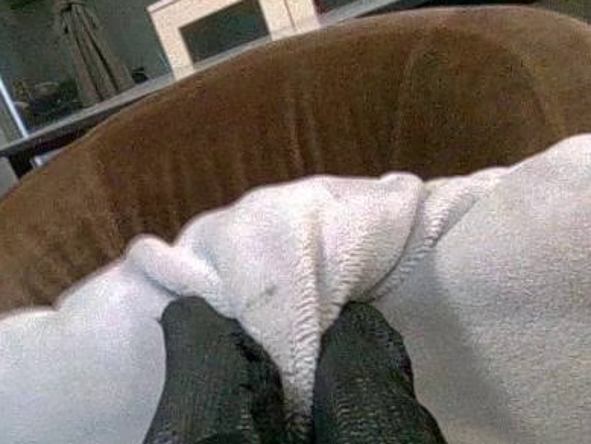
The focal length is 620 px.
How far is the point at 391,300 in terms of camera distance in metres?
0.10

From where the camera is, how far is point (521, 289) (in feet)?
0.31

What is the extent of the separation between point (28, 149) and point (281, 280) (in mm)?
1103

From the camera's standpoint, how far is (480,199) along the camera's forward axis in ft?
0.37

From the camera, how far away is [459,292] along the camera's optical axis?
9.9 centimetres

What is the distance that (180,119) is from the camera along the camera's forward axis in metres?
0.78

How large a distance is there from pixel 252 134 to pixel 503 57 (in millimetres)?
299

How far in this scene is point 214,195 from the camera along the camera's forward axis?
2.429 feet

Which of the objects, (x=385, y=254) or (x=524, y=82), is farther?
(x=524, y=82)

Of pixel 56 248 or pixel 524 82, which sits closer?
pixel 524 82

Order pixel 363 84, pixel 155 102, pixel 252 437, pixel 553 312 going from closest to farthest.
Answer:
pixel 252 437
pixel 553 312
pixel 363 84
pixel 155 102

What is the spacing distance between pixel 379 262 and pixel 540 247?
0.078 feet

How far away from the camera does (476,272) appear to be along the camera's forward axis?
0.10 m

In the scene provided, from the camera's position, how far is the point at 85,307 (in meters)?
0.12

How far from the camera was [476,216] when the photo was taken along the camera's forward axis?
10.8cm

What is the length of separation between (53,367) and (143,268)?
0.03 metres

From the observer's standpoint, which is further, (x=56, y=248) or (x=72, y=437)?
(x=56, y=248)

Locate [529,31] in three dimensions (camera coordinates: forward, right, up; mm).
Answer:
(531, 186, 152)

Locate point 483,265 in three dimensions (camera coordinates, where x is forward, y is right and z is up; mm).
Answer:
(99, 29, -7)

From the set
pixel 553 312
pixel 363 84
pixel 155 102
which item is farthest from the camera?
pixel 155 102

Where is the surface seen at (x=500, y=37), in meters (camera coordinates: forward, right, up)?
(0.538, 0.166, 0.150)

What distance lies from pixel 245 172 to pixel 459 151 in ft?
0.92

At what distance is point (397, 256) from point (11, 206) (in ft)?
2.54
